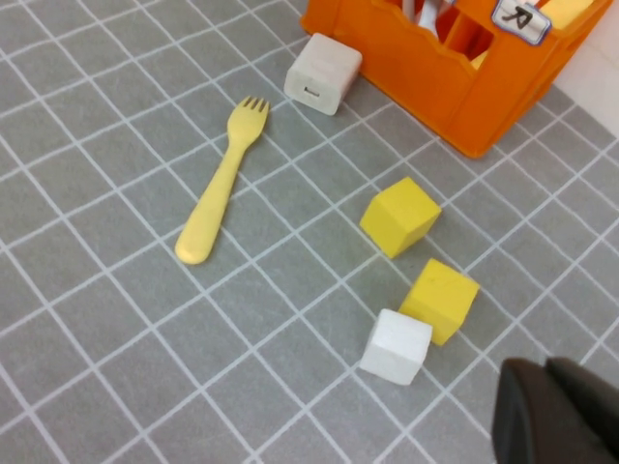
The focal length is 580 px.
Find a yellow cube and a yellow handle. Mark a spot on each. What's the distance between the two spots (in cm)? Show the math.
Yellow cube: at (400, 215), depth ≈ 39.6 cm
Yellow handle: at (196, 241), depth ≈ 38.9 cm
Gap across the image ≈ 13.8 cm
Depth gap = 39.6 - 38.9 = 0.7 cm
Distance = sqrt(gap across the image^2 + depth gap^2) = sqrt(13.8^2 + 0.7^2) = 13.8 cm
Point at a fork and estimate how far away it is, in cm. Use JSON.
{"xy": [248, 118], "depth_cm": 45.0}
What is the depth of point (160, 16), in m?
0.496
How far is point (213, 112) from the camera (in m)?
0.456
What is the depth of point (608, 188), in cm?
50.0
